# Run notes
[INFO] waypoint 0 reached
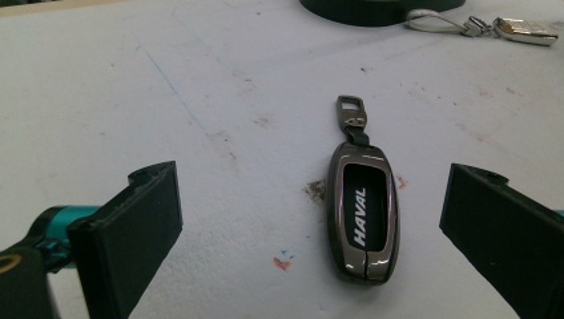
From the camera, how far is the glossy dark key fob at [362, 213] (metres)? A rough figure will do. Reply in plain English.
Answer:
Somewhere near 0.17 m.
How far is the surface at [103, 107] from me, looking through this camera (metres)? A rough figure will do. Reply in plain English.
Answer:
Depth: 0.22 m.
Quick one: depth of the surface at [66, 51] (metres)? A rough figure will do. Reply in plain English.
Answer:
0.27 m, roughly.
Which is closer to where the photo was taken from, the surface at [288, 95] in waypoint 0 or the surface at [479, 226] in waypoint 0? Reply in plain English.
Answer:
The closer one is the surface at [479, 226] in waypoint 0.
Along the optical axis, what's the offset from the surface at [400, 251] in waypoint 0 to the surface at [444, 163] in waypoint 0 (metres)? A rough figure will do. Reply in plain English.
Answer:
The surface at [444, 163] in waypoint 0 is farther by 0.05 m.
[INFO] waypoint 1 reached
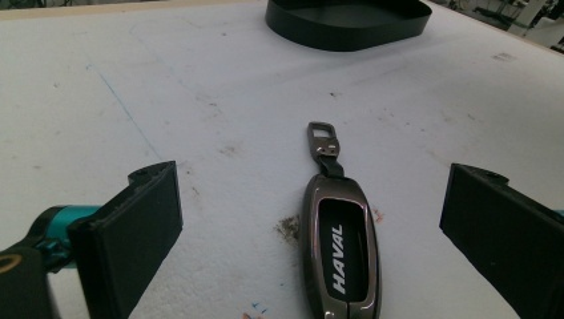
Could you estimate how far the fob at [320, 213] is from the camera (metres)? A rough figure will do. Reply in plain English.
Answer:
Around 0.16 m.
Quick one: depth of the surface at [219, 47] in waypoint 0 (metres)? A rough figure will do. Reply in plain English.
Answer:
0.29 m or so.
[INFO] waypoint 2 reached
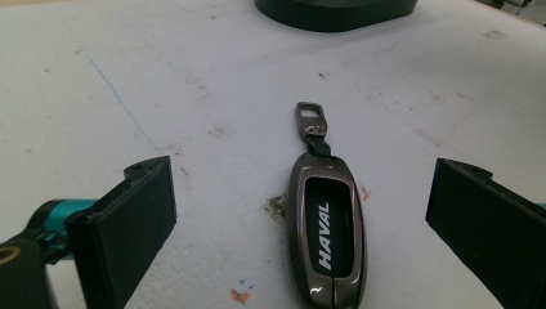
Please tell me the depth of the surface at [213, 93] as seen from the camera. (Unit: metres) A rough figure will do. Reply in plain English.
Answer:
Somewhere near 0.23 m.
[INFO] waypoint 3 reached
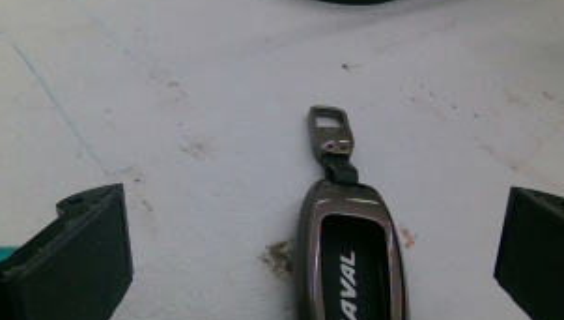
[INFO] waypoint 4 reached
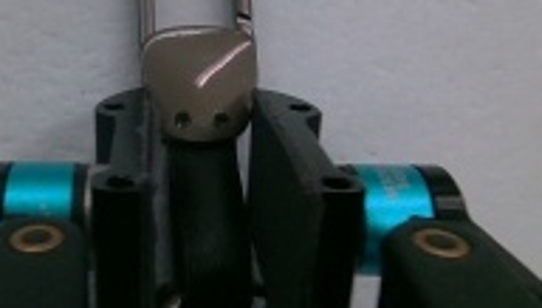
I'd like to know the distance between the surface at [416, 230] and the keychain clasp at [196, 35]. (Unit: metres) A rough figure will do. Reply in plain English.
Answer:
Looks like 0.04 m.
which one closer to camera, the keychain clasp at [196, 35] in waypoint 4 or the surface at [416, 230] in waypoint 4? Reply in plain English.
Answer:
That's the surface at [416, 230] in waypoint 4.
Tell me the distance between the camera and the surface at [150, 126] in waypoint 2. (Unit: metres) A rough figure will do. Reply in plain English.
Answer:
Somewhere near 0.20 m.
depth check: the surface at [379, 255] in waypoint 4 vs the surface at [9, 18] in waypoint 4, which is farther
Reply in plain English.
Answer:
The farther one is the surface at [9, 18] in waypoint 4.
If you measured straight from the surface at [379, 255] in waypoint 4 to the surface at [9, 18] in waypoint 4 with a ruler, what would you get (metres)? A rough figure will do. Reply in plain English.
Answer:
Close to 0.08 m.
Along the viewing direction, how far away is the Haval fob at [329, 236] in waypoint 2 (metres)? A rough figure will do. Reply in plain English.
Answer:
That's 0.15 m.
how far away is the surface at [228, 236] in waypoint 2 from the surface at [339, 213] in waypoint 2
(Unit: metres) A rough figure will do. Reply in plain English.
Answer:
It comes to 0.06 m.
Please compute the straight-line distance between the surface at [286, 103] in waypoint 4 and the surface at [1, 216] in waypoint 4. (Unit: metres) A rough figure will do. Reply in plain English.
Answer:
It comes to 0.05 m.
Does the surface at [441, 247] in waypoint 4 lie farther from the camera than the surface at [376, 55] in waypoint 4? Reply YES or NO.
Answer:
NO
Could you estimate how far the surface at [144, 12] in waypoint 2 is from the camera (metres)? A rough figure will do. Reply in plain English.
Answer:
I'd say 0.32 m.
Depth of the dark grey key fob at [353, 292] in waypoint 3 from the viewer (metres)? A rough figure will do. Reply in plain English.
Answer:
I'd say 0.15 m.
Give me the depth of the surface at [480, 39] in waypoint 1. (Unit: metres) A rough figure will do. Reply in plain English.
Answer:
The depth is 0.50 m.
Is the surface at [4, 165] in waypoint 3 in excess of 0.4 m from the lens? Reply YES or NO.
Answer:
NO
